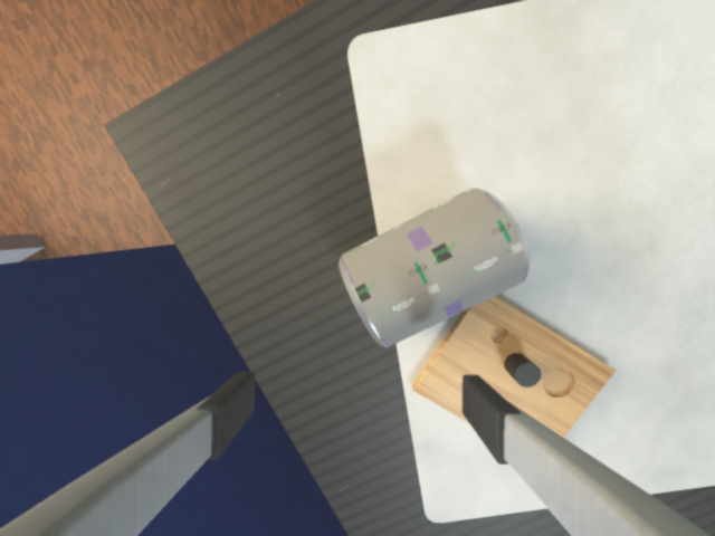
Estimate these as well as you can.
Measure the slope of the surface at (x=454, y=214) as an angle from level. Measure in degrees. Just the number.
51
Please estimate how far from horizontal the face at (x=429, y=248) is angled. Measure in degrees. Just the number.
29
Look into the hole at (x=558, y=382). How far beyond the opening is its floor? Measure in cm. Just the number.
0.3
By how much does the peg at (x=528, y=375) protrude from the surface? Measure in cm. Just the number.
2.0
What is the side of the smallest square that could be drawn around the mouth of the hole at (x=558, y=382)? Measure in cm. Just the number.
2.7
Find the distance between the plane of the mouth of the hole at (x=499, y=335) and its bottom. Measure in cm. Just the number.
0.4
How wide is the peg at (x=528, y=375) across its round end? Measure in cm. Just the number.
2.0
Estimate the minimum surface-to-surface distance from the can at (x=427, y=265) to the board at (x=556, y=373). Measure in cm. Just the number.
1.3
